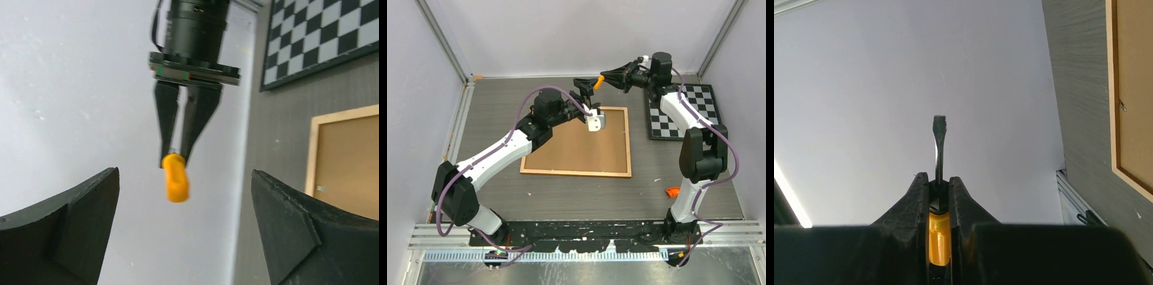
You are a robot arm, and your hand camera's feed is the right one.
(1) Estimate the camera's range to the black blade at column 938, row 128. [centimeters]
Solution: Depth: 12.6 centimeters.
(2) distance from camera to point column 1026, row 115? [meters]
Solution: 0.842 meters, roughly.
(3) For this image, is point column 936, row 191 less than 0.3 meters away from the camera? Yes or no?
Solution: yes
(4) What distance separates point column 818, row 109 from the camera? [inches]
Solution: I'd say 30.5 inches.
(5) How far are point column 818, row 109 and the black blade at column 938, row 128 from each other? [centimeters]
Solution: 79.1 centimeters or so.
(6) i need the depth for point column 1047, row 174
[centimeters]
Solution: 92.7 centimeters from the camera.
